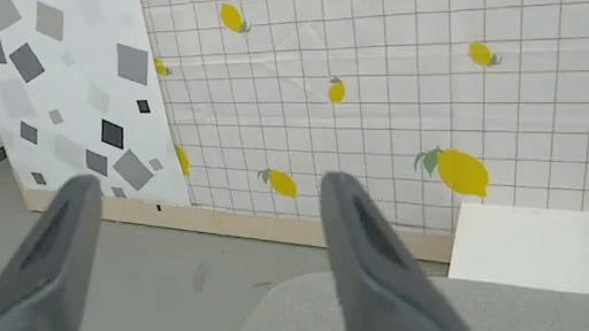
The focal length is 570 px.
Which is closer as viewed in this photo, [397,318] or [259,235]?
[397,318]

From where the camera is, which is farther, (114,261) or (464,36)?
(114,261)

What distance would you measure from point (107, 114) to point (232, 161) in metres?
0.31

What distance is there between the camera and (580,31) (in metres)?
0.87

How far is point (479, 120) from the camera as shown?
38.52 inches

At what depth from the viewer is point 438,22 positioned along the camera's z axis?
918 mm

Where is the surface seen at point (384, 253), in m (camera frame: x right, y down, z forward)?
(0.014, 0.014, 0.095)

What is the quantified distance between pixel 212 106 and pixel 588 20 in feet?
2.08

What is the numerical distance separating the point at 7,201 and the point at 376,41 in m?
1.20

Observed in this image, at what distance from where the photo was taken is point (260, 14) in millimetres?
991

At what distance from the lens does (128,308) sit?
1.13 metres

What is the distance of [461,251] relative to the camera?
954mm

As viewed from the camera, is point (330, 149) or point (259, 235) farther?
point (259, 235)

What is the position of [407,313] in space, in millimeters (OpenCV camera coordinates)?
(15, 20, 82)

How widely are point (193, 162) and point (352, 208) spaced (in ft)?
3.69

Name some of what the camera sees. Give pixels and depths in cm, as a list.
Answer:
- lemon-printed tile panel (550, 104): 93.4 cm

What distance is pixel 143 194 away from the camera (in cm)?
129.8

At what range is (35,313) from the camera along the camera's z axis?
0.07 m
